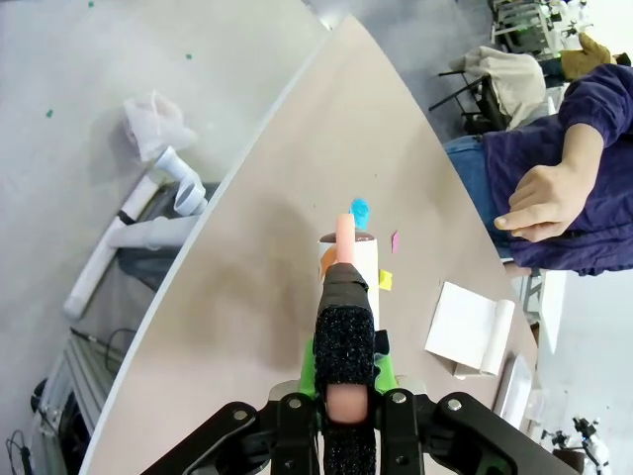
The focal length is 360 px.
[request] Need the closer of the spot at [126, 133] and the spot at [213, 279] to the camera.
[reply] The spot at [213, 279].
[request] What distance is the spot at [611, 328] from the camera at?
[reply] 99.8 inches.
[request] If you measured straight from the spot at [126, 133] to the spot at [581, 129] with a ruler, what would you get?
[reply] 43.5 inches.
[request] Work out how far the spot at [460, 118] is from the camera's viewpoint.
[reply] 103.1 inches.
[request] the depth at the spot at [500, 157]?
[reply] 27.5 inches.
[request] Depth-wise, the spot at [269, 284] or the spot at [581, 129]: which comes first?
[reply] The spot at [269, 284].
